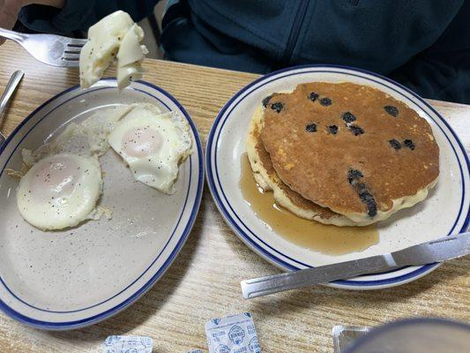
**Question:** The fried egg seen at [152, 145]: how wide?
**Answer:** My estimate is 7.2 cm.

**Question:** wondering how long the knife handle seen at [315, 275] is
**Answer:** Estimated 12.1 cm.

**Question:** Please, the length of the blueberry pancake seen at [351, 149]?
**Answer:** Approximately 16.2 cm.

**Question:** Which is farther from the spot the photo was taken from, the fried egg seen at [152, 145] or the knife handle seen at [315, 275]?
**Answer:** The fried egg is the farther one.

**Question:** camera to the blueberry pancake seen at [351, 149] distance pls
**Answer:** The camera is 44.5 cm from the blueberry pancake seen at [351, 149].

